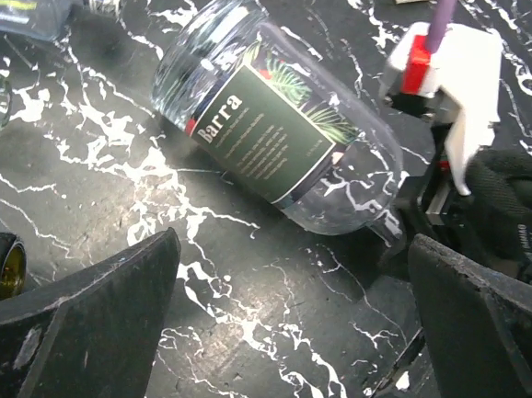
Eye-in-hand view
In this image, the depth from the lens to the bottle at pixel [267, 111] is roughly 22 centimetres.
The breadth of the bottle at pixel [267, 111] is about 8 centimetres.
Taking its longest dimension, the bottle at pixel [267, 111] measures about 16 centimetres.
